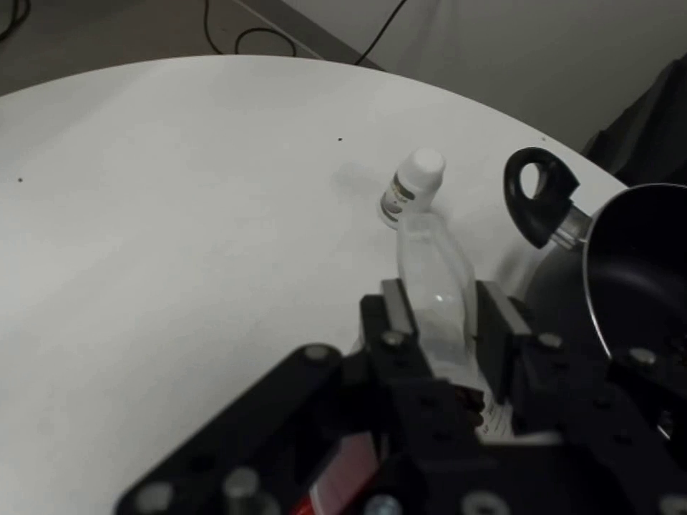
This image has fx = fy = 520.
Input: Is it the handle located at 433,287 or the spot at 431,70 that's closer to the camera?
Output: The handle located at 433,287.
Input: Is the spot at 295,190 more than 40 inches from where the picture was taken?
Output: No.
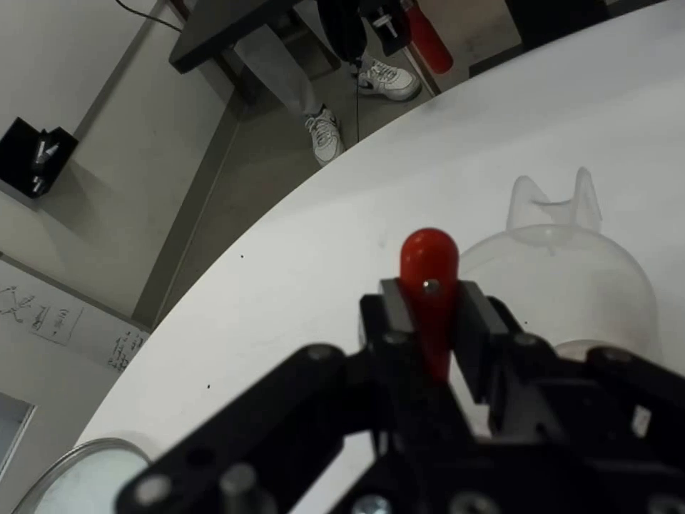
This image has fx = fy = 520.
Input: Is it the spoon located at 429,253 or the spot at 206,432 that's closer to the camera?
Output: The spot at 206,432.
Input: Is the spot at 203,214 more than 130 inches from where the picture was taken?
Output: No.
